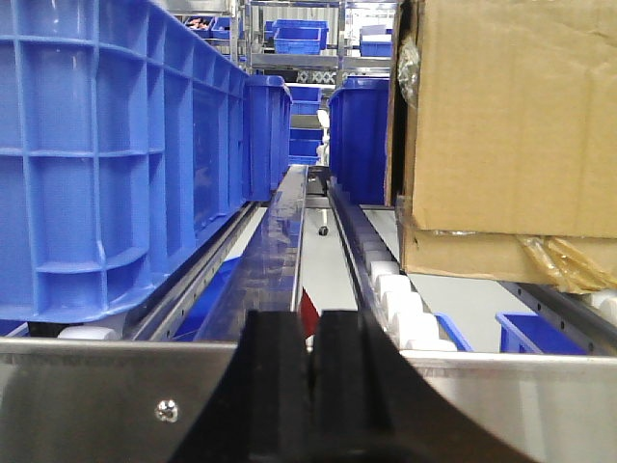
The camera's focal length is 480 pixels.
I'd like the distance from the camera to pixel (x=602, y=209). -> 12.8 in.
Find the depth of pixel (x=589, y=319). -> 13.0 in.
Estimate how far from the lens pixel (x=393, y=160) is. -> 16.4 in.
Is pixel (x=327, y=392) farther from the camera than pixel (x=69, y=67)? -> No.
